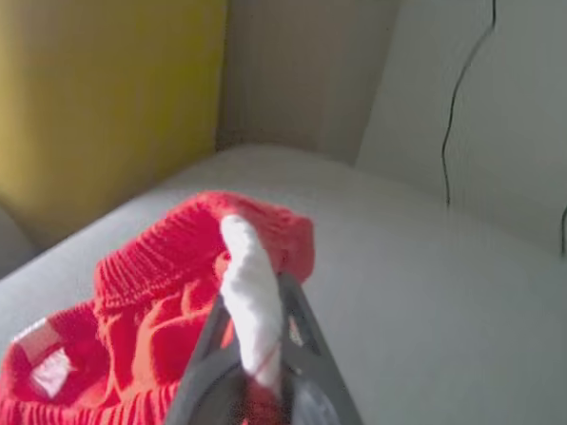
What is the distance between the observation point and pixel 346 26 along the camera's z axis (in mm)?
587

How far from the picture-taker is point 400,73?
0.690 meters

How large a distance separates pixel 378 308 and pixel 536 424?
0.451 ft

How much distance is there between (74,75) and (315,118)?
0.317 meters

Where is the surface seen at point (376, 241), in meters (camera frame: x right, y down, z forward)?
(0.091, 0.029, 0.466)

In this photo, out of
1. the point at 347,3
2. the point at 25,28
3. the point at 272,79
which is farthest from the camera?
the point at 272,79

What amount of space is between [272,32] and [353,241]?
12.77 inches

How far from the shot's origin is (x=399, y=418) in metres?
0.304

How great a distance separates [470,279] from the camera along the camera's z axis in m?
0.440

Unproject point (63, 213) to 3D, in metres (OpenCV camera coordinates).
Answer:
(-0.261, 0.001, 0.537)

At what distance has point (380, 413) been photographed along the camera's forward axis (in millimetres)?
305

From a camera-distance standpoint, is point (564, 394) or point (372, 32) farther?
point (372, 32)

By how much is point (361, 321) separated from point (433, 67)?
434 mm

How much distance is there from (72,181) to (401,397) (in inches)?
16.64

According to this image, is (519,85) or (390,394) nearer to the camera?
(390,394)

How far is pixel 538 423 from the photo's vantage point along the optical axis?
1.074 feet

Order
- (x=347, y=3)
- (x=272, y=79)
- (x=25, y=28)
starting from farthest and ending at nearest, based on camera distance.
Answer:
1. (x=272, y=79)
2. (x=347, y=3)
3. (x=25, y=28)

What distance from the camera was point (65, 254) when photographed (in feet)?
1.311

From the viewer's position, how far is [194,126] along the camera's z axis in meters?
0.671

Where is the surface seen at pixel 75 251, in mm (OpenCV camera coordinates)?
(-184, 34, 401)

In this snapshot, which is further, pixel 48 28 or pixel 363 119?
pixel 363 119

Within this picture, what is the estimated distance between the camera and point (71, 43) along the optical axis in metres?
0.463

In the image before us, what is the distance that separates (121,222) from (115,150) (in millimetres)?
148
